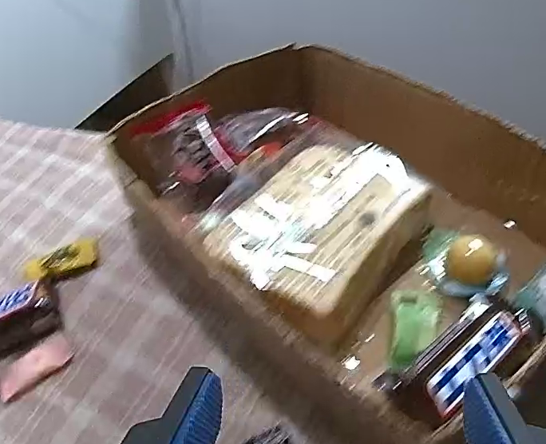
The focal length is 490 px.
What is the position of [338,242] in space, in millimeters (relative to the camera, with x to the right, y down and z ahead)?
(31, 10, 232)

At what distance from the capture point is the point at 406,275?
9.74 inches

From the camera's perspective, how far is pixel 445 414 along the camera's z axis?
0.17 meters

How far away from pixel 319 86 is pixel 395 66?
1.212 ft

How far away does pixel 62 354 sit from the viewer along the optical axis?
24.7 centimetres

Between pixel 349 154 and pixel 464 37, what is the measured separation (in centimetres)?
44.9

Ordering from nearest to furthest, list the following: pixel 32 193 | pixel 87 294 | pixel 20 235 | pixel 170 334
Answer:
1. pixel 170 334
2. pixel 87 294
3. pixel 20 235
4. pixel 32 193

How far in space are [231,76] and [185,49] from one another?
570mm

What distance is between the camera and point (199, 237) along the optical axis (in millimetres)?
250

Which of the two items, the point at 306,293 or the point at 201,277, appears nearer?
the point at 306,293

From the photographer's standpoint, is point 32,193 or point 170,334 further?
point 32,193

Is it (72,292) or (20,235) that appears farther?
(20,235)

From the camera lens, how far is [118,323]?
262 mm

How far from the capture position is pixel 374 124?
0.33 metres

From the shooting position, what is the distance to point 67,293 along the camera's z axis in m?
0.28

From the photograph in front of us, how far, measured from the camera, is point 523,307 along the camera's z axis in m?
0.21

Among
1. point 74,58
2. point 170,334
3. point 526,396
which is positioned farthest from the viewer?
point 74,58

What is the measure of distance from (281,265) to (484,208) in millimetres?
135

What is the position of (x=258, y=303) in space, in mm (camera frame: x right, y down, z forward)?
(-6, 30, 180)

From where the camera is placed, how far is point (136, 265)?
0.962 feet

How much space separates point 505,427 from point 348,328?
0.14 meters

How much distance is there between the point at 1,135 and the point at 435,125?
41.3 cm

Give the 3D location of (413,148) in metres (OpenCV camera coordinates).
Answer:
(0.090, -0.048, 0.307)
